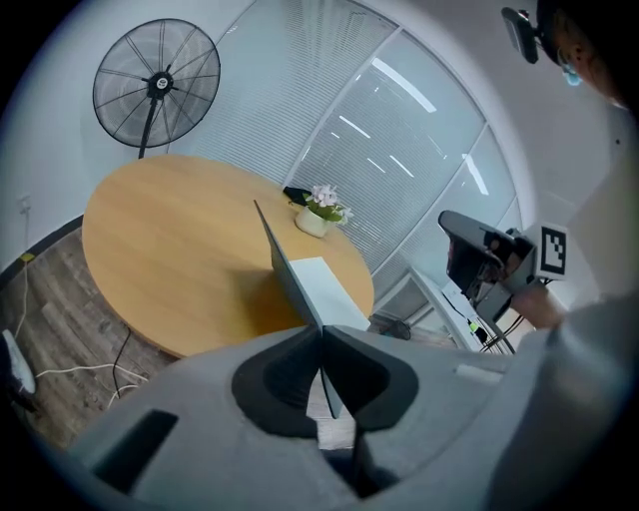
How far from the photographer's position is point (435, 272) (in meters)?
1.518

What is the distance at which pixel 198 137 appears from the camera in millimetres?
740

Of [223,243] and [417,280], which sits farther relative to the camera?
[417,280]

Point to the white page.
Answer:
[330,290]

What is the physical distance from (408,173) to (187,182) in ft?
4.285

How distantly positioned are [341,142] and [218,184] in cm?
81.5

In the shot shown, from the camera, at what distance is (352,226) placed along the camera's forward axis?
117.8 centimetres

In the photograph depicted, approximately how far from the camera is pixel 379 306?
5.339 feet

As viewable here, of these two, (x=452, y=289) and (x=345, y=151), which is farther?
(x=452, y=289)

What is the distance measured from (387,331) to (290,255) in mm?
1593

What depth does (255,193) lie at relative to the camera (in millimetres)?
573

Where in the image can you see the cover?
(284,268)

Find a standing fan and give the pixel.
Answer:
[155, 79]

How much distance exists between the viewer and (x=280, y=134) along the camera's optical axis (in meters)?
0.811

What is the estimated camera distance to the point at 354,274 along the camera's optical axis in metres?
0.502

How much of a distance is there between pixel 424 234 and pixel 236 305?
1550 millimetres

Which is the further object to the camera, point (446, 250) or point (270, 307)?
point (446, 250)

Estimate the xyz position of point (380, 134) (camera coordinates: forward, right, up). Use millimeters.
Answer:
(831, 418, 806)

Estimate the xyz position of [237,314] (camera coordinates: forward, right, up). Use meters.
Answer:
(0.184, -0.114, -0.088)

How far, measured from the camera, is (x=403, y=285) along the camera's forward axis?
146.0cm
